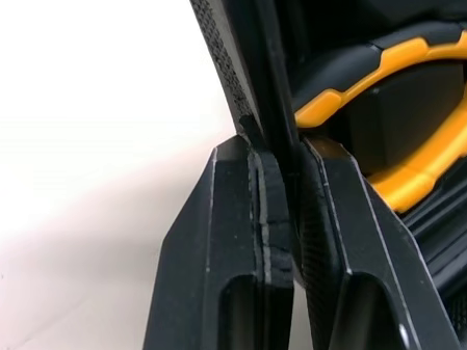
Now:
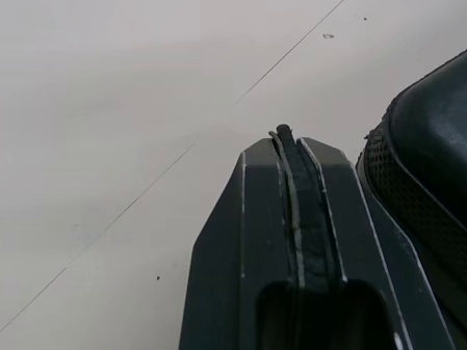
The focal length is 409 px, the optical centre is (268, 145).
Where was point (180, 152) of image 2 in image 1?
hidden
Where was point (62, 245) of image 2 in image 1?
[118, 258]
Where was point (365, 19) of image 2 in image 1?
hidden
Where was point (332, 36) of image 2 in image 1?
hidden
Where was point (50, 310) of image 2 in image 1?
[99, 303]
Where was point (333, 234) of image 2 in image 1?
on the gripper
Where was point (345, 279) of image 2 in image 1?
on the gripper
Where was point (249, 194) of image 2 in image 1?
on the gripper
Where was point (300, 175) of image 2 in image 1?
on the gripper
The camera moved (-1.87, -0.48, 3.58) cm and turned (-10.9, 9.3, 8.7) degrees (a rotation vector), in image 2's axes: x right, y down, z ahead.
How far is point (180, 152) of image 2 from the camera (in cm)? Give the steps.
Match in image 1: hidden, so can't triangulate
Depth ≈ 13.4 cm
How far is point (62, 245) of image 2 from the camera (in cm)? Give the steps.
Match in image 1: (118, 258)
Lens distortion: small
With the camera's turn undone = (118, 258) rotated by (10.9, -9.3, -8.7) degrees = (59, 210)
Parallax in y = 210 - 245 = -35 px
Pixels from centre = 210 - 145 = 65 px
Depth = (focal length * move down - pixels from centre * move ahead) / parallax = (409 * (-0.48) - 65 * 3.58) / (-35) = (-196.32 - 232.7) / (-35) = -429.02 / (-35) = 12.3 cm
